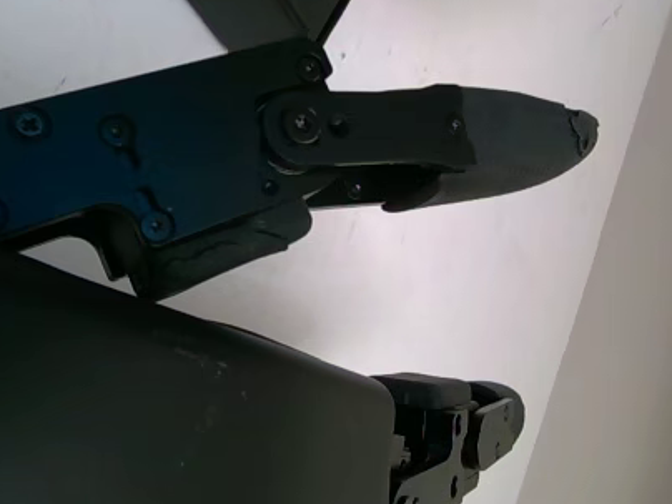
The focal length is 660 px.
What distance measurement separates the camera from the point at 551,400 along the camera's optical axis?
25.20 inches

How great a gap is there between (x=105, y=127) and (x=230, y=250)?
22mm

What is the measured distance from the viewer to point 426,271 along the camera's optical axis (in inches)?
14.39

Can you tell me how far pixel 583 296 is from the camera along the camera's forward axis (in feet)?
2.219

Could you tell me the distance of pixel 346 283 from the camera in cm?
29.9

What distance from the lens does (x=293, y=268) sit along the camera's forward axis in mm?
264

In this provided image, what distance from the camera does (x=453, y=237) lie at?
386 mm

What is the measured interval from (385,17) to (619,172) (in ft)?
1.738

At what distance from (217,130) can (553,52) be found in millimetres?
452

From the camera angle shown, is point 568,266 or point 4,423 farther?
point 568,266

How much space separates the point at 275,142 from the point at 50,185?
0.027 meters

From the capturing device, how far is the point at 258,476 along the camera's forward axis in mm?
79

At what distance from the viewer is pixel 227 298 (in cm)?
23.7

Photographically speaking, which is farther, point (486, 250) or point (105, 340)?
point (486, 250)

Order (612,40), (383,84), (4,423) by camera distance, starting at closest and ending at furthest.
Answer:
1. (4,423)
2. (383,84)
3. (612,40)

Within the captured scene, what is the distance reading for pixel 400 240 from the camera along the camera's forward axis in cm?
33.3

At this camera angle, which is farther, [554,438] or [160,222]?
[554,438]

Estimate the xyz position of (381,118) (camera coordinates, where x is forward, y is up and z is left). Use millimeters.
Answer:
(91, 19, -6)

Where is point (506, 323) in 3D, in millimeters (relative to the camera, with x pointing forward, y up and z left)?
(495, -54, -129)

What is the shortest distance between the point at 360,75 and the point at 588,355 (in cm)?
48.9

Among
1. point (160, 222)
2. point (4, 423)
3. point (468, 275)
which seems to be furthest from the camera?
point (468, 275)

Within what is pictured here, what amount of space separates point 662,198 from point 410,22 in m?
0.552

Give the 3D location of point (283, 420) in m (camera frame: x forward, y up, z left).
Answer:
(0.081, -0.020, 0.006)
